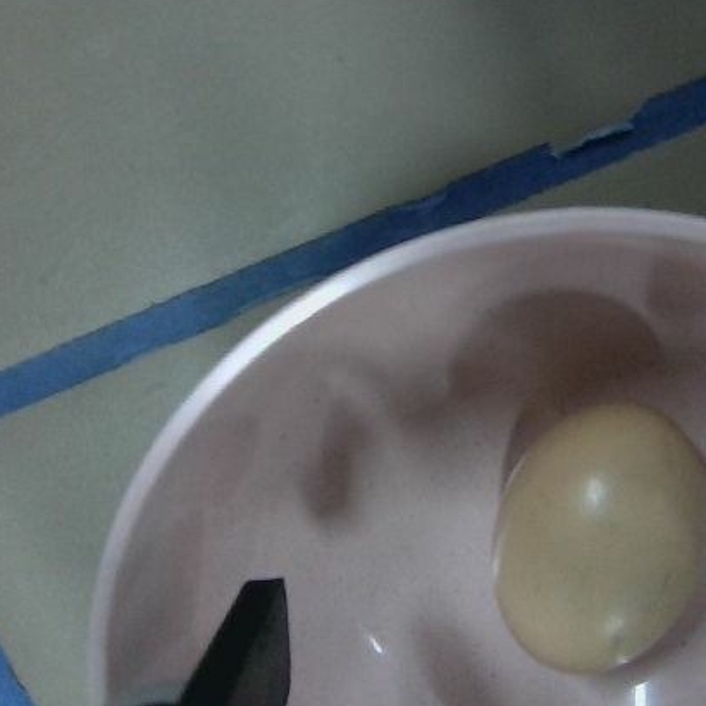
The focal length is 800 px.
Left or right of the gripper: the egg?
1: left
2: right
2
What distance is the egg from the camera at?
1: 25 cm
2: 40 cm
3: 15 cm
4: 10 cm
3
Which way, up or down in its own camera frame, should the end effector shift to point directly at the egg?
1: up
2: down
1
